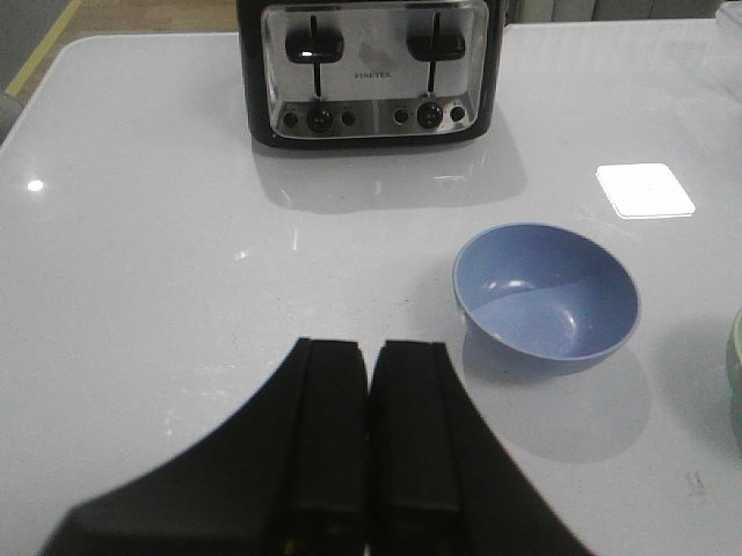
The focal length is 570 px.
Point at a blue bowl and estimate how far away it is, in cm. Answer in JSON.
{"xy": [539, 290], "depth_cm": 47.9}
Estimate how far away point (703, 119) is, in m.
0.677
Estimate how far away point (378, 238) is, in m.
0.535
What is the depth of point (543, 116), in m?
0.683
